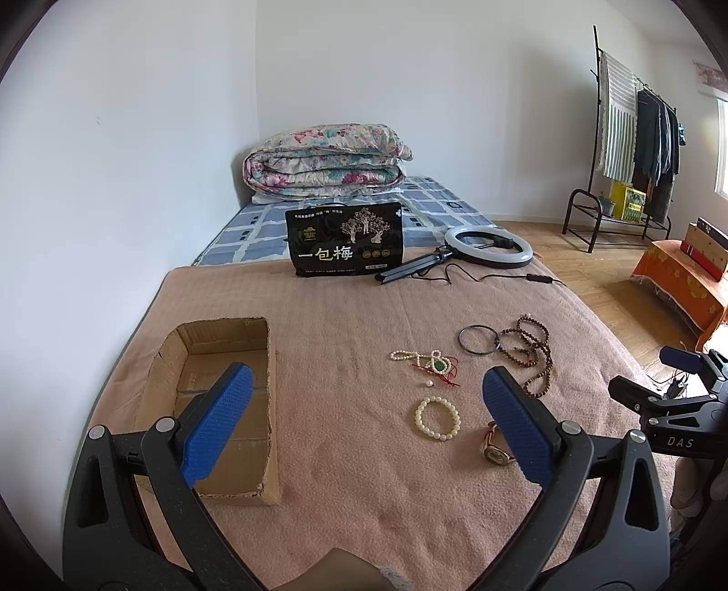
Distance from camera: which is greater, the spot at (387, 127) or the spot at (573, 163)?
The spot at (573, 163)
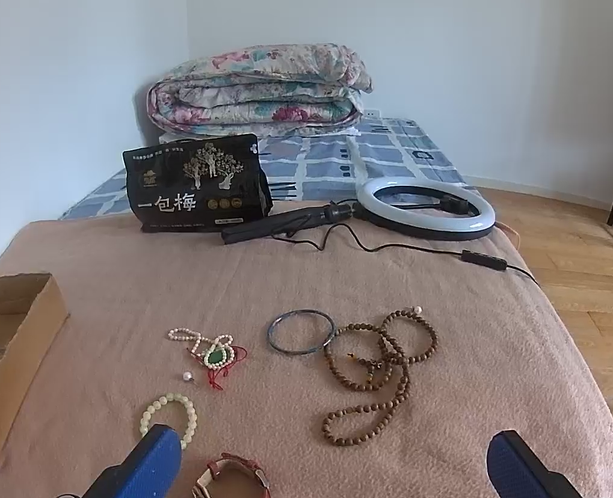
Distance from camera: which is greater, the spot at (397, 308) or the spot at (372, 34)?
The spot at (372, 34)
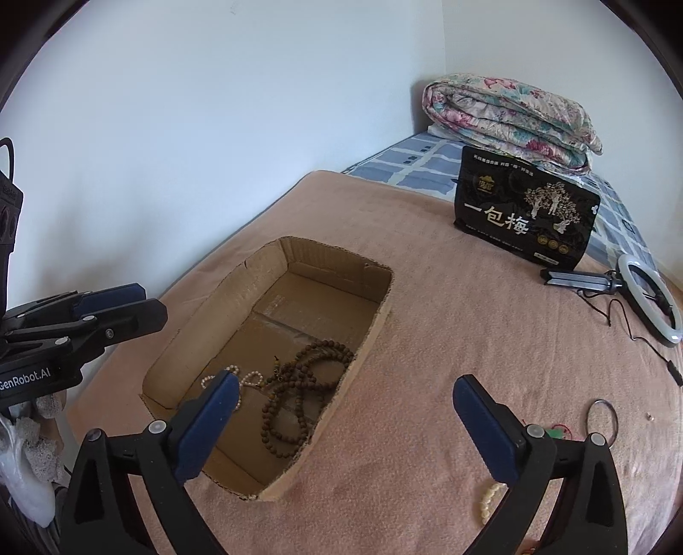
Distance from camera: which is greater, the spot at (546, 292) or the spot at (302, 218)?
The spot at (302, 218)
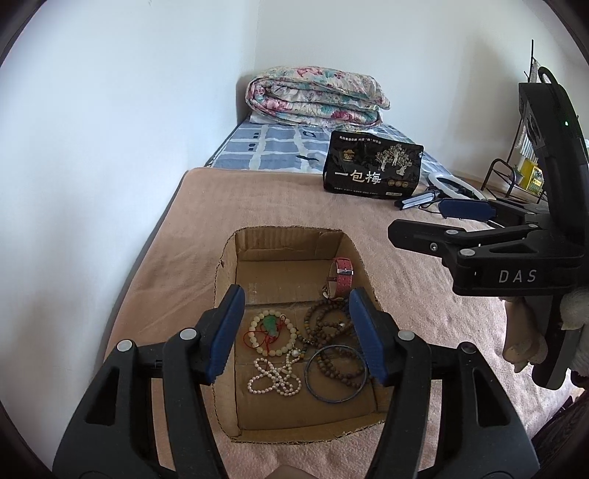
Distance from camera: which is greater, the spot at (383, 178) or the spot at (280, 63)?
The spot at (280, 63)
